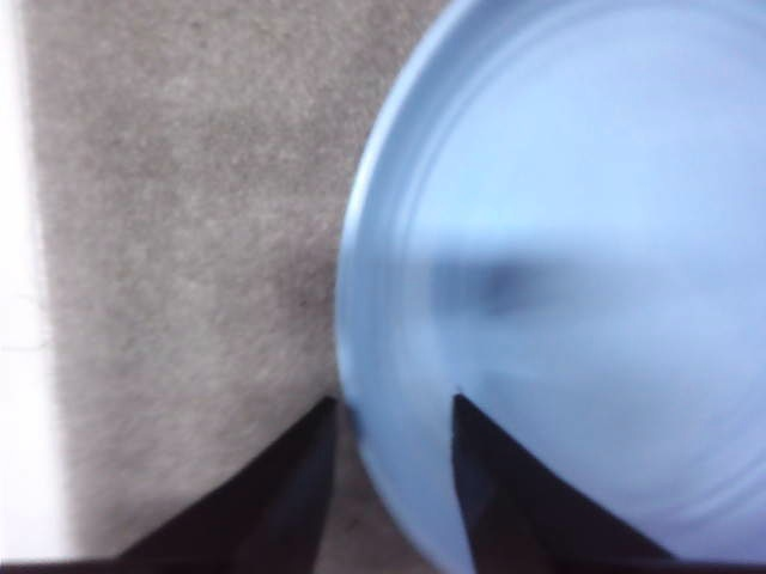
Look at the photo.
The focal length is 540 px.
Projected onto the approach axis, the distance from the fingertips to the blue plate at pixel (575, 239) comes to 4 centimetres.
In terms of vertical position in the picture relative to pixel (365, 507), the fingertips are further up.
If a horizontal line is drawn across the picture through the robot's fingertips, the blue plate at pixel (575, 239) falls above it.
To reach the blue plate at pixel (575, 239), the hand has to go right.
